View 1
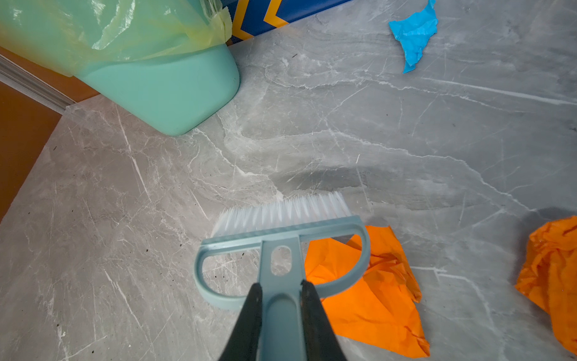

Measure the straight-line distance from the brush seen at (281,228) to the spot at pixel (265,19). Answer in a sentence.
Between the brush seen at (281,228) and the spot at pixel (265,19), the distance is 47 centimetres.
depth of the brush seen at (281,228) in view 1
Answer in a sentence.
Seen from the camera, the brush seen at (281,228) in view 1 lies at a depth of 12 centimetres.
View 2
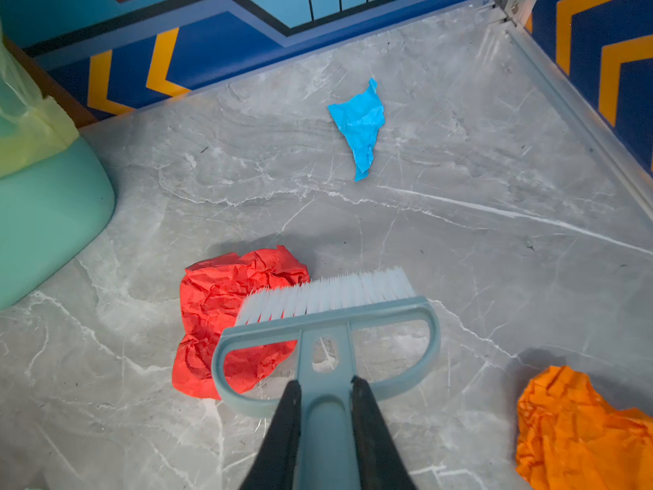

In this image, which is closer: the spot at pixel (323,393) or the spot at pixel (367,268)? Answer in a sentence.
Between the spot at pixel (367,268) and the spot at pixel (323,393), the nearer to the camera turns out to be the spot at pixel (323,393).
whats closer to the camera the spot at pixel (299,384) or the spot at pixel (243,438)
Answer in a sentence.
Comparing the spot at pixel (299,384) with the spot at pixel (243,438), the nearer to the camera is the spot at pixel (299,384).
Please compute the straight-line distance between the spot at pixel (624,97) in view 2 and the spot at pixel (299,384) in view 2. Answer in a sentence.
The straight-line distance between the spot at pixel (624,97) in view 2 and the spot at pixel (299,384) in view 2 is 43 centimetres.
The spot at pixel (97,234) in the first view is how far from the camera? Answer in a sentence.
The spot at pixel (97,234) in the first view is at a depth of 36 centimetres.
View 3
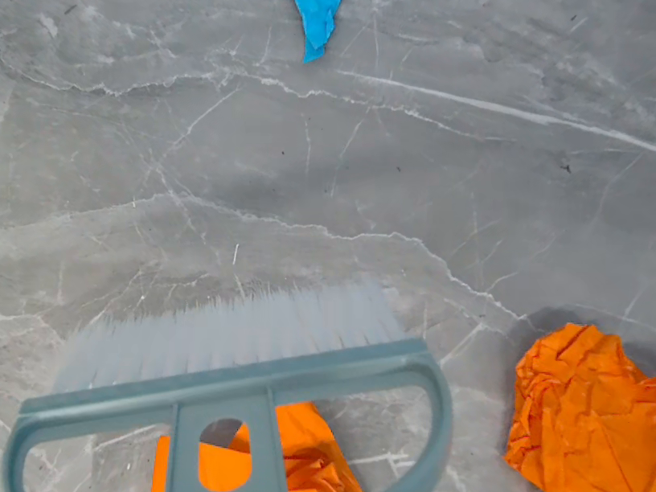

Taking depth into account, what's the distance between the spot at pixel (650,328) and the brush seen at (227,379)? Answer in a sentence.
The brush seen at (227,379) lies at a distance from the spot at pixel (650,328) of about 25 centimetres.
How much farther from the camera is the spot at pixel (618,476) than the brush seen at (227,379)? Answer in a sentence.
The camera's distance to the spot at pixel (618,476) is greater than its distance to the brush seen at (227,379) by 14 centimetres.
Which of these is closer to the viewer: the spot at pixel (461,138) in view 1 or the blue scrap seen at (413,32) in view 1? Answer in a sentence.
Looking at the spot at pixel (461,138) in view 1 and the blue scrap seen at (413,32) in view 1, the camera sits closer to the spot at pixel (461,138) in view 1.
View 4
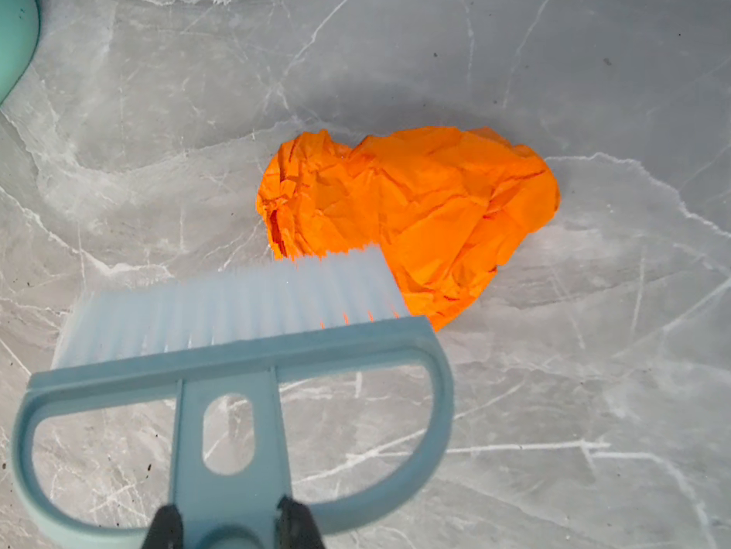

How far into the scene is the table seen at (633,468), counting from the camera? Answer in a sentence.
From where the picture was taken, the table seen at (633,468) is about 23 centimetres away.
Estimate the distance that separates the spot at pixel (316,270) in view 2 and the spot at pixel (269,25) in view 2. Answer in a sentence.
The direct distance between the spot at pixel (316,270) in view 2 and the spot at pixel (269,25) in view 2 works out to 30 centimetres.
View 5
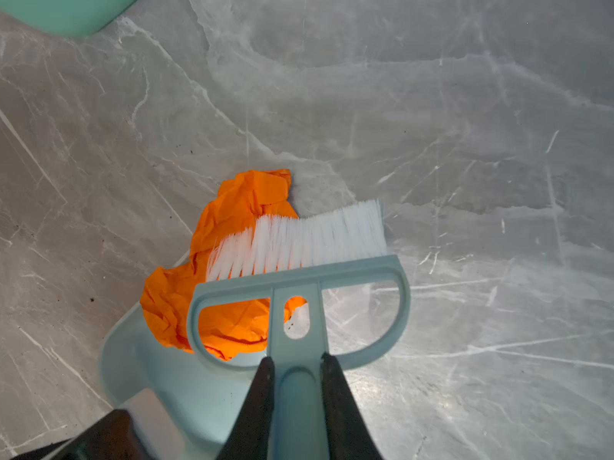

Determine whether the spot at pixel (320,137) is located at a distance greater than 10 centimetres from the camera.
yes
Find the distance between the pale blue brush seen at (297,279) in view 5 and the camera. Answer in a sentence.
The camera's distance to the pale blue brush seen at (297,279) in view 5 comes out to 12 centimetres.
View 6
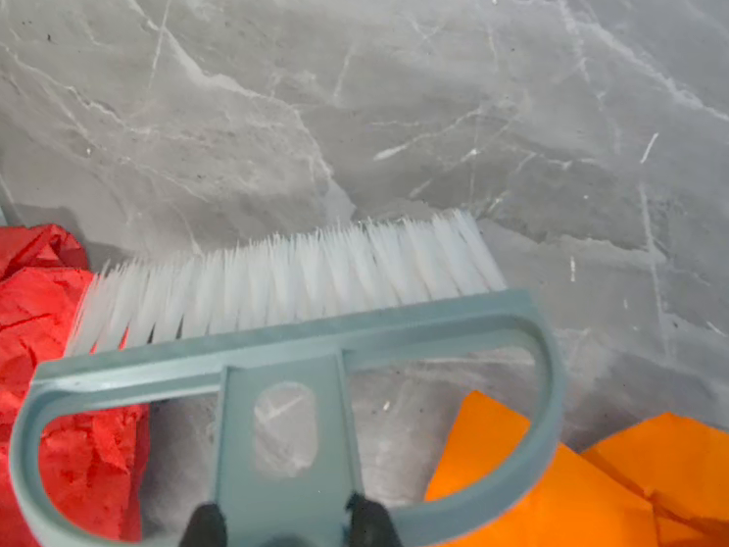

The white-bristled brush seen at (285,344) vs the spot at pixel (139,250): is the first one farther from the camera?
no
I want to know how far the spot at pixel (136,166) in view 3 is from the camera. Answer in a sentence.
As far as I can tell, the spot at pixel (136,166) in view 3 is 32 centimetres from the camera.
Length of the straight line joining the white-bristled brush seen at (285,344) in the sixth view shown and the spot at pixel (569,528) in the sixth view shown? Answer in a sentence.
The actual distance between the white-bristled brush seen at (285,344) in the sixth view shown and the spot at pixel (569,528) in the sixth view shown is close to 12 centimetres.
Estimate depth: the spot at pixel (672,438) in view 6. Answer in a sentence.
The camera sees the spot at pixel (672,438) in view 6 at a depth of 20 centimetres.
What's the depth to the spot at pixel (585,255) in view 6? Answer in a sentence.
Seen from the camera, the spot at pixel (585,255) in view 6 lies at a depth of 22 centimetres.
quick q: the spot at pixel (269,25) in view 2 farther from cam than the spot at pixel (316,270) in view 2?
yes
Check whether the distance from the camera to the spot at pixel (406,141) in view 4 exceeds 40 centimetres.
no
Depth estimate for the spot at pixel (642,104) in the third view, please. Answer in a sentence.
As far as I can tell, the spot at pixel (642,104) in the third view is 34 centimetres from the camera.
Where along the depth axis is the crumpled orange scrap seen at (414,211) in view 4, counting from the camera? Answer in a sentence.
As far as I can tell, the crumpled orange scrap seen at (414,211) in view 4 is 23 centimetres from the camera.
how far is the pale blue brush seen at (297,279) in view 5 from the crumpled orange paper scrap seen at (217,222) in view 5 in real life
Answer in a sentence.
distance from the crumpled orange paper scrap seen at (217,222) in view 5 to the pale blue brush seen at (297,279) in view 5 is roughly 7 centimetres
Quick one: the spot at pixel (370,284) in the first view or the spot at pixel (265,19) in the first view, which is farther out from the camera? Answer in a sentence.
Comparing how far the spot at pixel (265,19) in the first view and the spot at pixel (370,284) in the first view are from the camera, the farther is the spot at pixel (265,19) in the first view.
